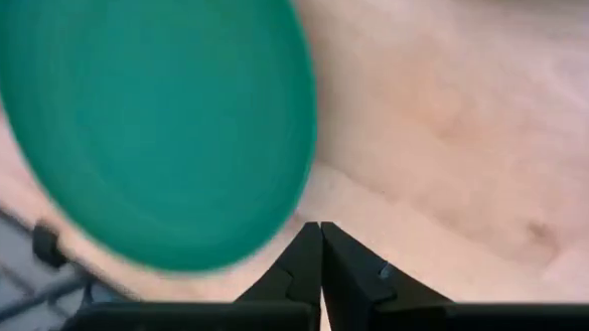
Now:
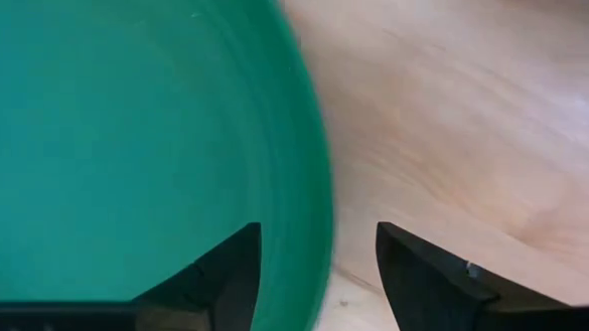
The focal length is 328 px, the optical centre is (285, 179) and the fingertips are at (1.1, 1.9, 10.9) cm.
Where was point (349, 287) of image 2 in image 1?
[338, 176]
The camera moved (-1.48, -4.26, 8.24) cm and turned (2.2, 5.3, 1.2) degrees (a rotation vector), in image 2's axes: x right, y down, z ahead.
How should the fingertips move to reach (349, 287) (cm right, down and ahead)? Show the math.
Same point in image 1: (338, 176)
Lens distortion: small
With the camera's turn undone = (338, 176) rotated by (-2.2, -5.3, -1.2) degrees = (307, 188)
Shift in y = 188 - 287 = -99 px
Pixels from centre = 188 - 179 = 9 px
Depth = (focal length * move down - pixels from centre * move ahead) / shift = (328 * (-4.26) - 9 * 8.24) / (-99) = (-1397.28 - 74.16) / (-99) = -1471.44 / (-99) = 14.9 cm
Right of the camera = (x - centre x) * depth / focal length = (349 - 285) * 14.9 / 328 = 2.9 cm
Down from the camera = (y - centre y) * depth / focal length = (287 - 179) * 14.9 / 328 = 4.9 cm
Offset = (right, down, depth) - fingertips = (2.9, 4.9, 14.9) - (1.1, 1.9, 10.9) = (1.8, 3.0, 4.0) cm
Would the fingertips close on that exact spot? no
